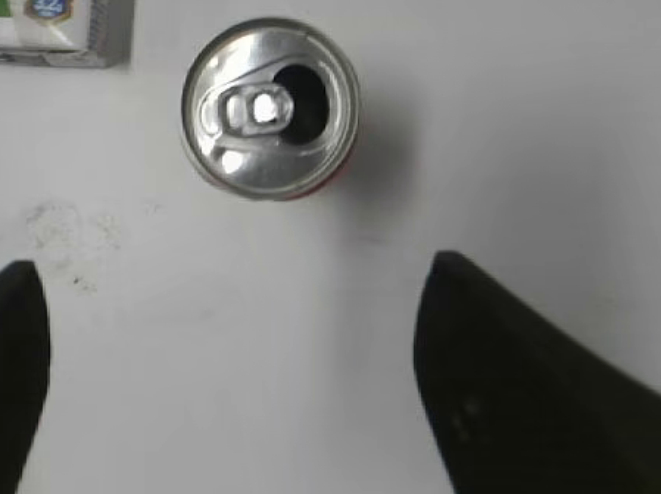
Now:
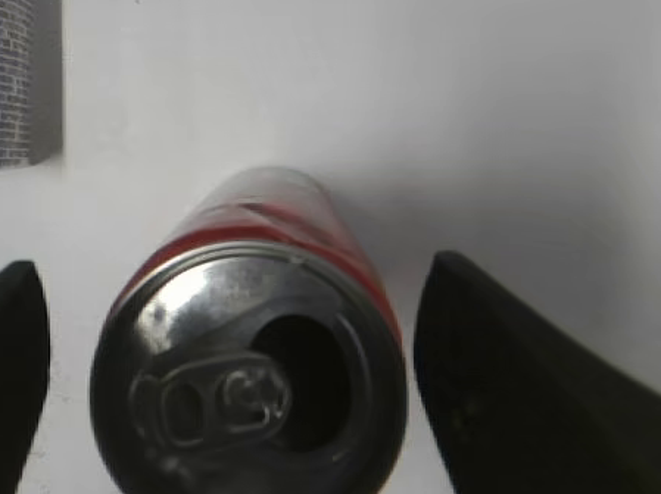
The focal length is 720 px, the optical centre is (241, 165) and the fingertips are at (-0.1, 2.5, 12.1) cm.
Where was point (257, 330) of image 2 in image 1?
[276, 73]
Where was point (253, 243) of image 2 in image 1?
[277, 23]
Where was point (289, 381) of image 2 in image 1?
[292, 99]
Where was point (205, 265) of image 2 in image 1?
[248, 34]
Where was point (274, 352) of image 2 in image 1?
[285, 85]
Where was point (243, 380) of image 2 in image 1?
[266, 95]
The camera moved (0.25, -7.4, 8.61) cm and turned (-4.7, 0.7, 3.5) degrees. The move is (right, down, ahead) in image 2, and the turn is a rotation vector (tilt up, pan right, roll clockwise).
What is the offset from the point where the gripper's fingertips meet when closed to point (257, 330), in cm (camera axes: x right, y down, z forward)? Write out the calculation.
Match in image 1: (276, 73)
Lens distortion: small
With the camera's turn undone = (276, 73) rotated by (4.7, -0.7, -3.5) degrees = (260, 11)
Disparity in y = 11 − 330 = -319 px
Pixels from centre = 11 − 165 = -154 px
Depth = (focal length × move down − pixels from centre × move ahead) / disparity = (720 × (-7.4) − (-154) × 8.61) / (-319) = (-5328 − (-1325.94)) / (-319) = -4002.06 / (-319) = 12.5 cm
Right of the camera = (x − centre x) × depth / focal length = (257 − 241) × 12.5 / 720 = 0.3 cm
Down from the camera = (y − centre y) × depth / focal length = (330 − 165) × 12.5 / 720 = 2.9 cm
From the fingertips = (right, down, depth) − fingertips = (0.3, 2.9, 12.5) − (-0.1, 2.5, 12.1) = (0.4, 0.4, 0.4) cm
Would closing now pinch that exact spot? yes
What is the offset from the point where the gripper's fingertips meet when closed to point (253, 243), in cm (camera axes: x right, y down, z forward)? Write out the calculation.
Match in image 1: (277, 23)
Lens distortion: small
With the camera's turn undone = (277, 23) rotated by (4.7, -0.7, -3.5) degrees = (258, -41)
Disparity in y = -41 − 243 = -284 px
Pixels from centre = -41 − 165 = -206 px
Depth = (focal length × move down − pixels from centre × move ahead) / disparity = (720 × (-7.4) − (-206) × 8.61) / (-284) = (-5328 − (-1773.66)) / (-284) = -3554.34 / (-284) = 12.5 cm
Right of the camera = (x − centre x) × depth / focal length = (253 − 241) × 12.5 / 720 = 0.2 cm
Down from the camera = (y − centre y) × depth / focal length = (243 − 165) × 12.5 / 720 = 1.4 cm
From the fingertips = (right, down, depth) − fingertips = (0.2, 1.4, 12.5) − (-0.1, 2.5, 12.1) = (0.3, -1.1, 0.4) cm
Would closing now pinch that exact spot? maybe
